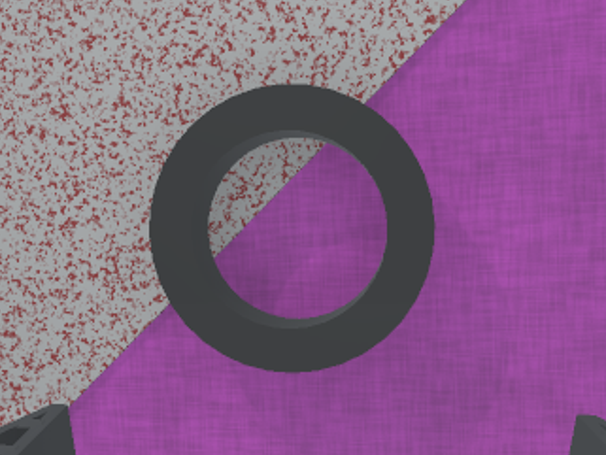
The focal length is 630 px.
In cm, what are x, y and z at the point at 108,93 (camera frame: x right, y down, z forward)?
(-8.5, -5.8, 27.6)

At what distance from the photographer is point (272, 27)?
26.6 centimetres

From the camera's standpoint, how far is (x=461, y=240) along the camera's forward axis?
10.22 inches

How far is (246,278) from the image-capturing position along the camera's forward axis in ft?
0.892

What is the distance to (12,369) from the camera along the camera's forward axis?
28.5cm

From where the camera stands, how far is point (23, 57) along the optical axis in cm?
28.0

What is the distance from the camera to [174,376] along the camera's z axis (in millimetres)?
277

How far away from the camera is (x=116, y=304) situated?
0.277 m

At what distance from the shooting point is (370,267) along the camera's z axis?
0.868 ft

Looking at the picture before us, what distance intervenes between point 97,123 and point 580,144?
0.201m

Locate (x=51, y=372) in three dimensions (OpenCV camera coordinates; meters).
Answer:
(-0.114, 0.066, 0.282)

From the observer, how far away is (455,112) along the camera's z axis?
0.259m

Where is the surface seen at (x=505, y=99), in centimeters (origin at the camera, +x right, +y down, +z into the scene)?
(8.0, -5.1, 25.6)
